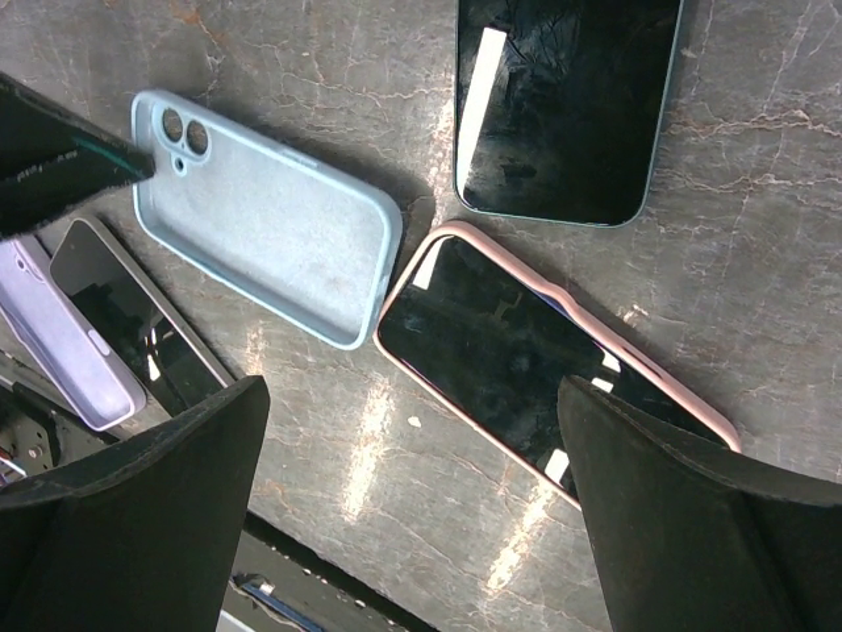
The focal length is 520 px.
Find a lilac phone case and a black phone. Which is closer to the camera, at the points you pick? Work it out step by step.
Lilac phone case: at (88, 374), depth: about 36.7 cm
Black phone: at (562, 79), depth: about 17.0 cm
Depths: 17.0 < 36.7
Closer to the camera: black phone
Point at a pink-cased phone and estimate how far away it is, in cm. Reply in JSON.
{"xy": [603, 336], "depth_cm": 19.6}
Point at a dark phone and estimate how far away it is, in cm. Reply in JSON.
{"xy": [492, 345], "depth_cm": 21.7}
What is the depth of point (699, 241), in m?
0.180
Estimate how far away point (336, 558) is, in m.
0.346
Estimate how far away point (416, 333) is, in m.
0.231
